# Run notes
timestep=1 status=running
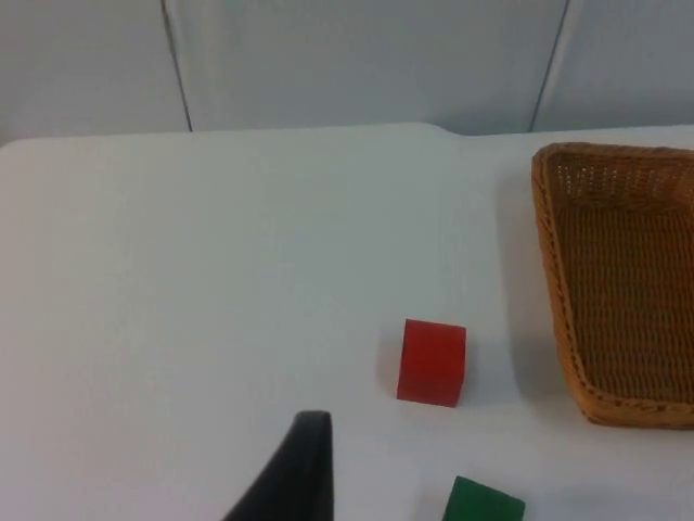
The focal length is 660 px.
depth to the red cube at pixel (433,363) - 513mm
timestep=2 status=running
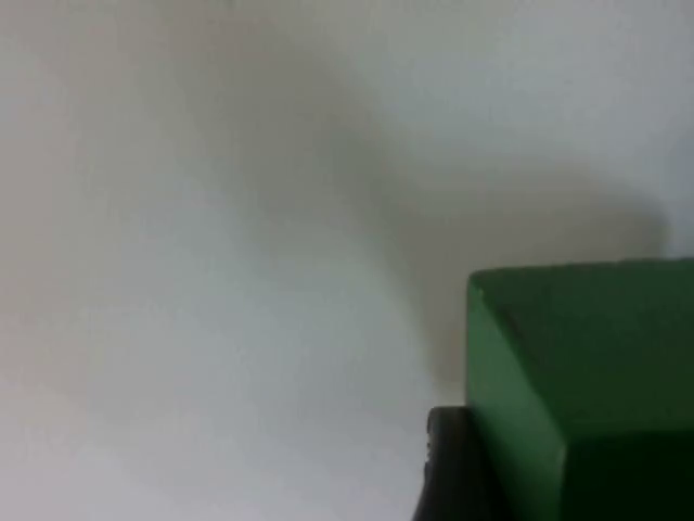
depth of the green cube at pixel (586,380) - 85mm
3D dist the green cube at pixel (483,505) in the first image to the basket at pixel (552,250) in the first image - 226mm
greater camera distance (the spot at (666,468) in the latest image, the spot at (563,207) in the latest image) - the spot at (563,207) in the latest image
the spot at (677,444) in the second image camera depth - 75mm
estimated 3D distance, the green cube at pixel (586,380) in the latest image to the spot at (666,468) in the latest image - 14mm
